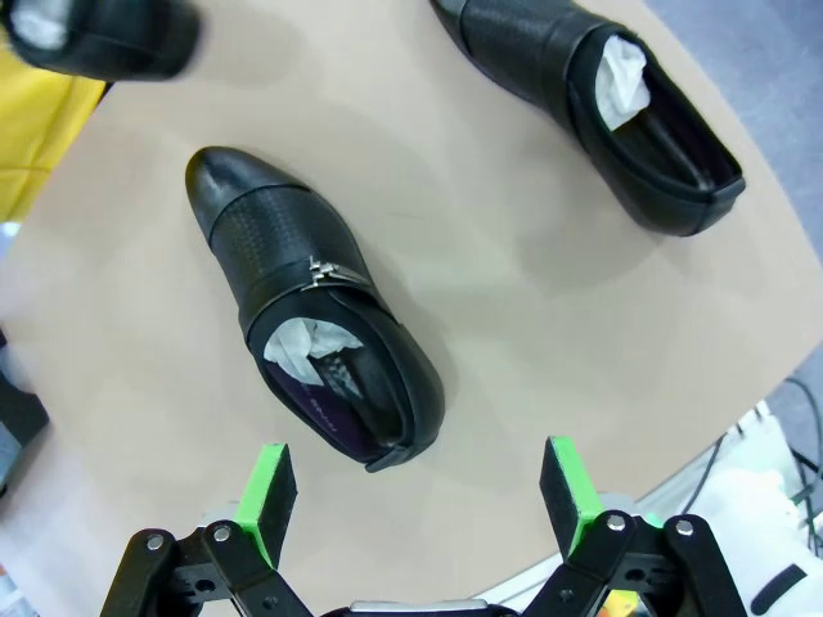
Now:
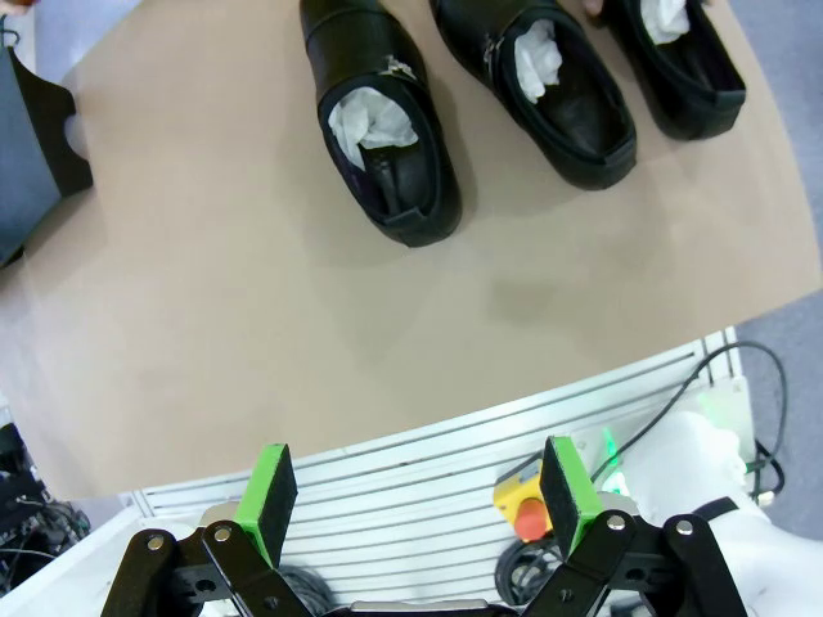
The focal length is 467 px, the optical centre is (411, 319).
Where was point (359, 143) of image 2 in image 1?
[308, 356]
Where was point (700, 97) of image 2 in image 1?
[691, 200]
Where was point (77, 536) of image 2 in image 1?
out of view
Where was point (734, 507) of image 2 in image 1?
[802, 574]
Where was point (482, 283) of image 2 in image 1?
[488, 456]
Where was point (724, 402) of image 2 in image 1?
[759, 447]
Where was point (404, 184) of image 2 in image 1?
[372, 389]
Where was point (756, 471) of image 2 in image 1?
[806, 498]
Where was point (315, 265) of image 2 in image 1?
[304, 477]
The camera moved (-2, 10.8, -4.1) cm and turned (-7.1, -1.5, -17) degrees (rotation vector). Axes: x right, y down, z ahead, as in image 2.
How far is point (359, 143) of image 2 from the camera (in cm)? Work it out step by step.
Match in image 1: (308, 356)
Lens distortion: too large to triangulate
Depth by eye ≈ 35.8 cm
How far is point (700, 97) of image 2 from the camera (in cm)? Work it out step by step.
Match in image 1: (691, 200)
Lens distortion: too large to triangulate
Depth by eye ≈ 24.7 cm
